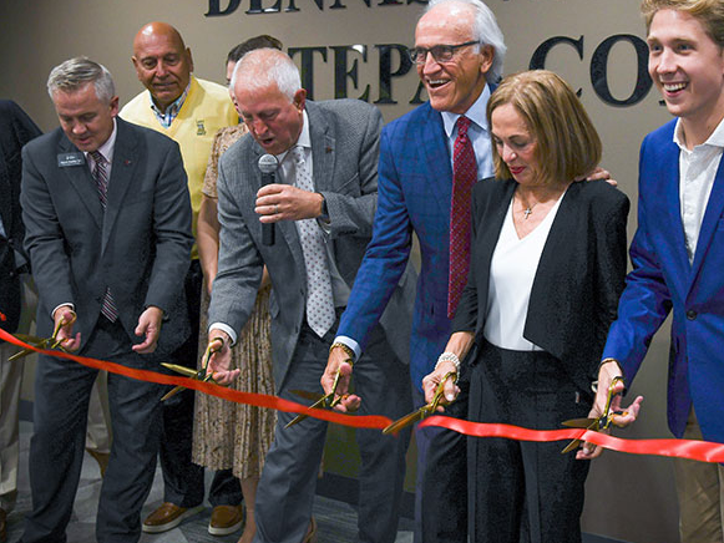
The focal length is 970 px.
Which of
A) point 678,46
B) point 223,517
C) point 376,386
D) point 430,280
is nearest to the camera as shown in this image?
point 678,46

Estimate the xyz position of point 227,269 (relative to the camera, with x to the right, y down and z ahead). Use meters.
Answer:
(-0.44, -0.01, 3.26)

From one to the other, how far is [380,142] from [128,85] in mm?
2524

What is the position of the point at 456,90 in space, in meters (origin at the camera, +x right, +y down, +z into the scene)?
(0.27, -0.51, 2.70)

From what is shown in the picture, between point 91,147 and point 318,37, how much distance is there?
1250 mm

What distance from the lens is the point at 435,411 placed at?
95.0 inches

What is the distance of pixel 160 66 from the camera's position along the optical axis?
13.4ft

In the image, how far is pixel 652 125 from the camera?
3365 mm

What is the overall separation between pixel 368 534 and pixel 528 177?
1.76 meters

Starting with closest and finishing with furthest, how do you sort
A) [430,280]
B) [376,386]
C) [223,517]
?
1. [430,280]
2. [376,386]
3. [223,517]

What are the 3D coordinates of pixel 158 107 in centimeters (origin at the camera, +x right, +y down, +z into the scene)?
(-85, -69, 416)

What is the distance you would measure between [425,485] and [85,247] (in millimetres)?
1630

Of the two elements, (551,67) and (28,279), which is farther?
(28,279)

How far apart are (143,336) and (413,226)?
121cm

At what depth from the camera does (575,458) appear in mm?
2331

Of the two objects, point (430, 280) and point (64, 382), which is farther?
point (64, 382)

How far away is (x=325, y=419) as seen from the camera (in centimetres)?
286

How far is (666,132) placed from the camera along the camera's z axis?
226cm

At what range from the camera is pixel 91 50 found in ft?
17.2

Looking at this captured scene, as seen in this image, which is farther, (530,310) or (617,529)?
(617,529)

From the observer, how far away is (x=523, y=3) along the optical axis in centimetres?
363

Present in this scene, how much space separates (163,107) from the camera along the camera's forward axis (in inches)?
164

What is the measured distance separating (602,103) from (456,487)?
1.60m
